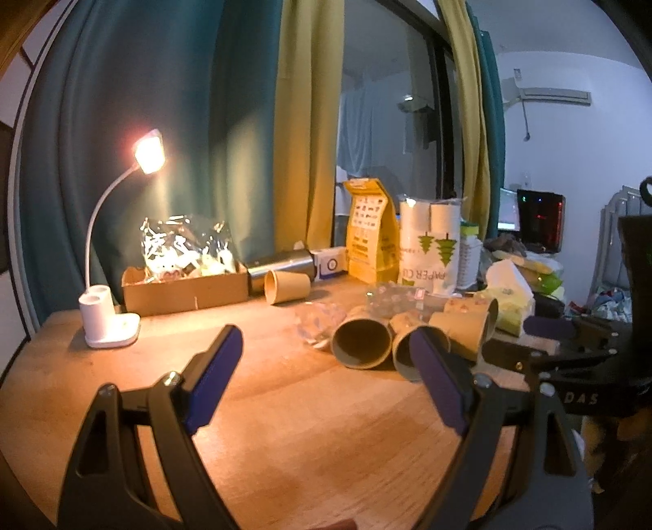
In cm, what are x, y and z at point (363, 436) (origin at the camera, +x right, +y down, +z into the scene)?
(3.6, 15.9, 19.2)

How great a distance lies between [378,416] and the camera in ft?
0.716

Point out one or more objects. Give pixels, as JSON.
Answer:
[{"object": "cup", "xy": [402, 353]}]

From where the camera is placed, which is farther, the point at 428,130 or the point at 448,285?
the point at 428,130

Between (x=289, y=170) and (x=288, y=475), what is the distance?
1.817 feet

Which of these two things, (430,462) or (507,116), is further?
(507,116)

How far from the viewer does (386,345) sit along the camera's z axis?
29.5 centimetres

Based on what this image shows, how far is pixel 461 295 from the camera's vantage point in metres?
0.531

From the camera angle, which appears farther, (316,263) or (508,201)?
(508,201)

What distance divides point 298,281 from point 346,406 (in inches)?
12.01

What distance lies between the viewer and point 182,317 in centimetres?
40.2

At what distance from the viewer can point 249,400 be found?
233 millimetres

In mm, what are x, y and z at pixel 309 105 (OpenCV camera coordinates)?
(-34, -376, 502)

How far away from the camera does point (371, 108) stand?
4.809ft

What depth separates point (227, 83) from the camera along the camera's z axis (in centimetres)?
43.7

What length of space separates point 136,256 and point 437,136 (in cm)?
148.8

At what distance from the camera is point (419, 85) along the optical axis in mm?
1145

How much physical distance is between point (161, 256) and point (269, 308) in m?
0.239
